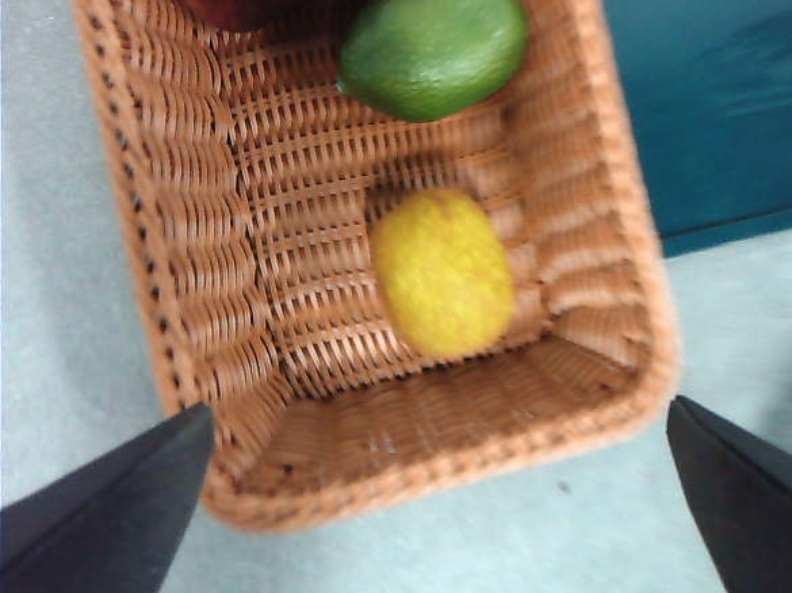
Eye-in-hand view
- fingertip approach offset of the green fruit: 152 mm.
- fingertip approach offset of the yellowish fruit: 118 mm.
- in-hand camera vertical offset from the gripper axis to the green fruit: Up by 70 mm.
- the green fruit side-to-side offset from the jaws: Left by 5 mm.
